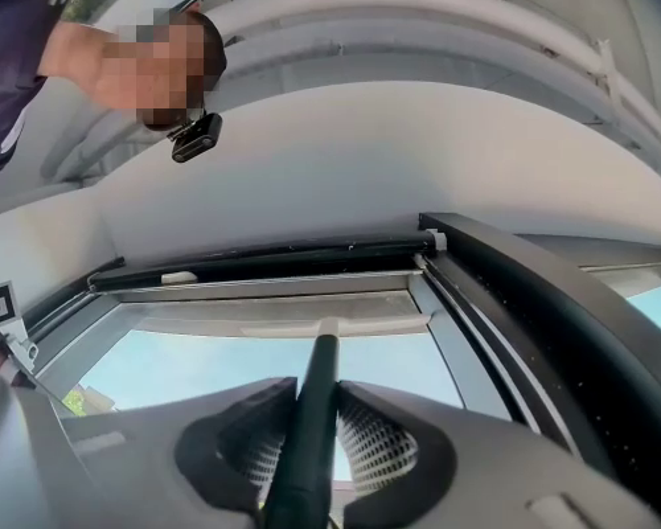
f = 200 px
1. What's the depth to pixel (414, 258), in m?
It's about 0.239 m away.
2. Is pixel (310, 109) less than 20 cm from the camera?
No.
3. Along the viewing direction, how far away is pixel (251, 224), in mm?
378 mm.
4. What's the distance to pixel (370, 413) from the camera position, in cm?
Depth: 7.2 cm.
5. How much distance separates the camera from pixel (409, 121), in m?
Pixel (409, 121) sits about 0.296 m away.
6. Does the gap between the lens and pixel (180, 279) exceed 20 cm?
Yes.
